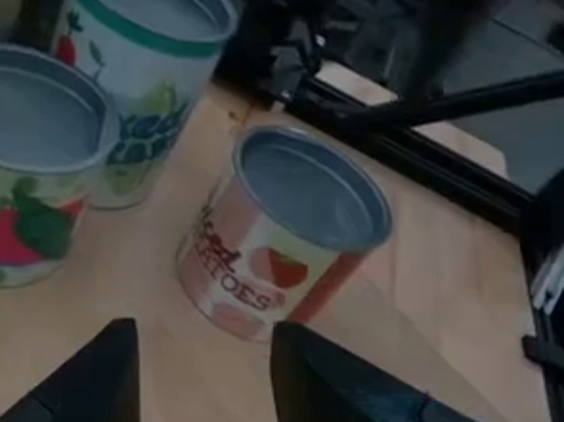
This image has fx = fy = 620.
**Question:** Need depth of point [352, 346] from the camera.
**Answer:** approx. 27.1cm

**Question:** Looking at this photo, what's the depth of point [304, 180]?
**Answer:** approx. 25.1cm

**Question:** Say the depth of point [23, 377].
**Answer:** approx. 18.4cm

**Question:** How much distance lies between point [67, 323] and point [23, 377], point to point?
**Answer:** approx. 2.7cm

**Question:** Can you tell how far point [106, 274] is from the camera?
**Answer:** approx. 23.1cm

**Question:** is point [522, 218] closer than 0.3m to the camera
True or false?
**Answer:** false

